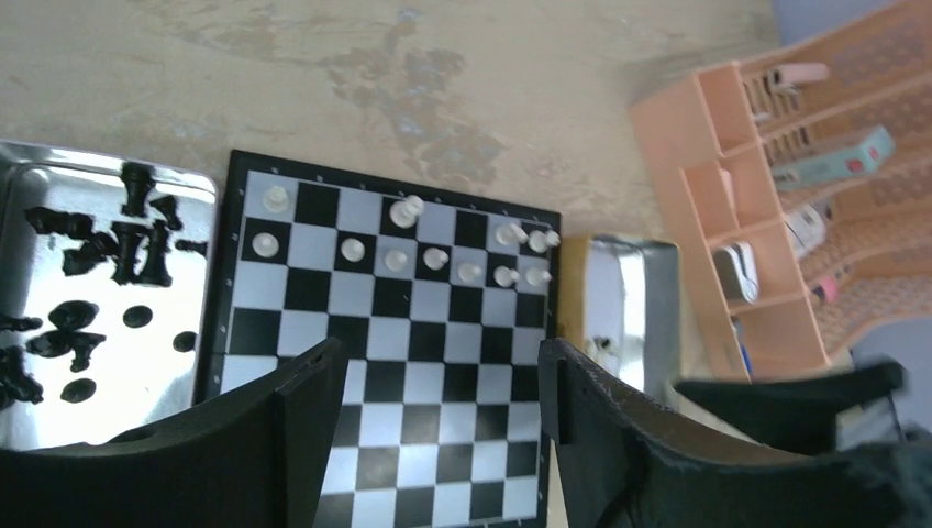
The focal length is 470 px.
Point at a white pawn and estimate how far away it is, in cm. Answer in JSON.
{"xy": [406, 209], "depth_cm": 36.9}
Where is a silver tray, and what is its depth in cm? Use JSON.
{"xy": [59, 178], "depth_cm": 29.4}
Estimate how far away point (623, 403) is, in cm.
9.2
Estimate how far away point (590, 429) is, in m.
0.098
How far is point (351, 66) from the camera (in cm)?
38.6
